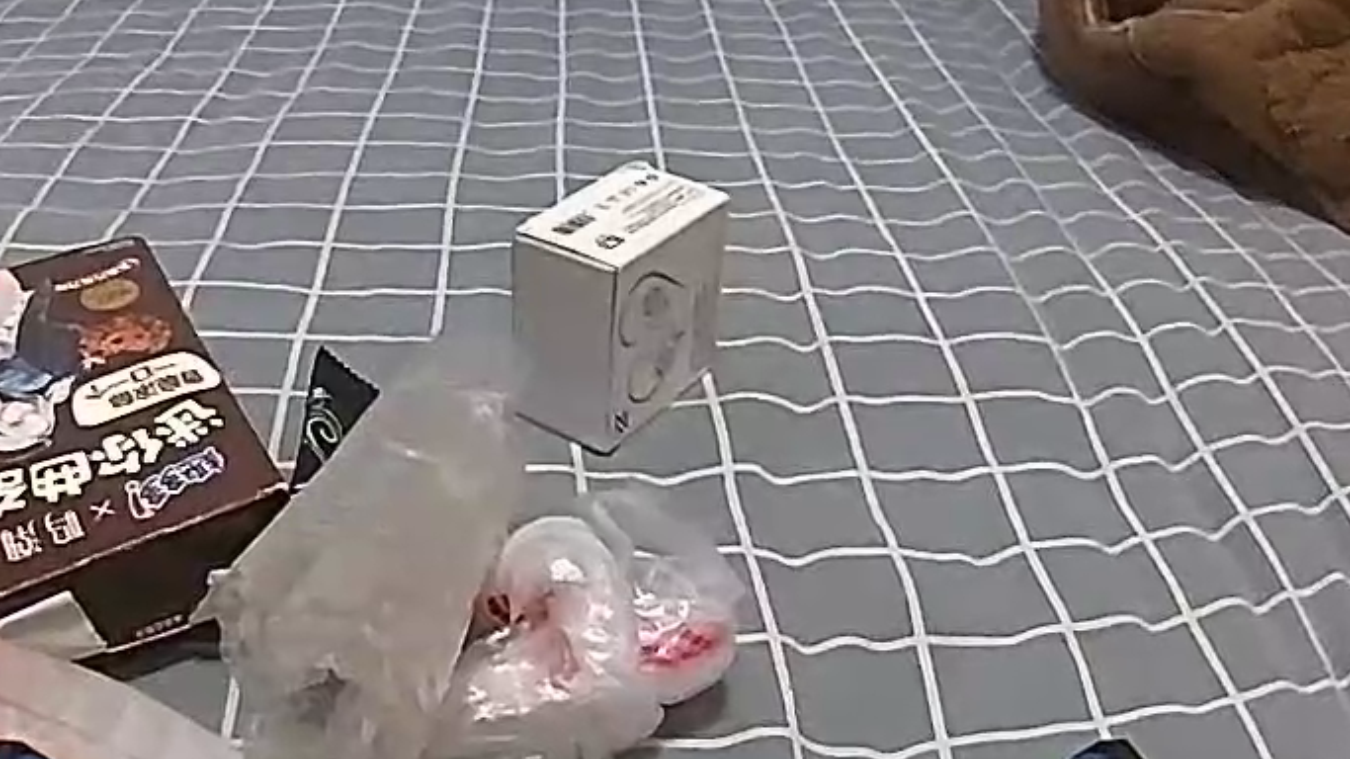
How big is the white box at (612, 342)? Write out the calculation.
Actual size ~ 9.6 cm
Edges: (606, 452), (624, 166)
Apparent size = sqrt((624 - 606)**2 + (452 - 166)**2) = 287 px
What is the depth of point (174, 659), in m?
0.319
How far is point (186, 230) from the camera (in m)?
0.510
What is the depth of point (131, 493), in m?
0.307
